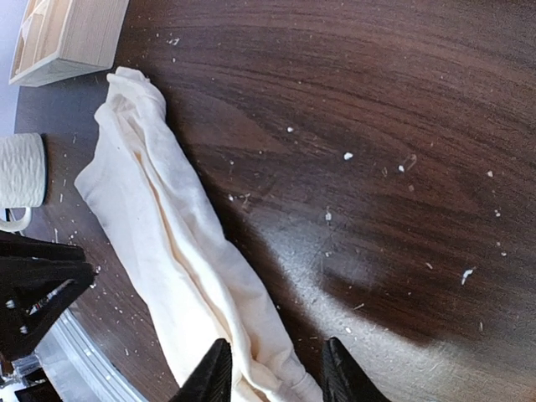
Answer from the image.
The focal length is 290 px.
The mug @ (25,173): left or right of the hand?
Left.

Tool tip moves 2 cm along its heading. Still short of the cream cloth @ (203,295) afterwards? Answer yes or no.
Yes.

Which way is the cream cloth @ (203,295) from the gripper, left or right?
Left!

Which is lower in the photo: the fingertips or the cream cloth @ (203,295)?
The fingertips are lower in the photo.

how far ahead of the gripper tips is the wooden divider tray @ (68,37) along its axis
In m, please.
0.116 m more.

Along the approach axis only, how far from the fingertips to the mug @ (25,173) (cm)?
The mug @ (25,173) is 18.1 cm ahead.

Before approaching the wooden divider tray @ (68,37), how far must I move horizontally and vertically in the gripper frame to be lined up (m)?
The alignment correction needed for the wooden divider tray @ (68,37) in the gripper's own frame is 0.148 m to the left and 0.136 m up.

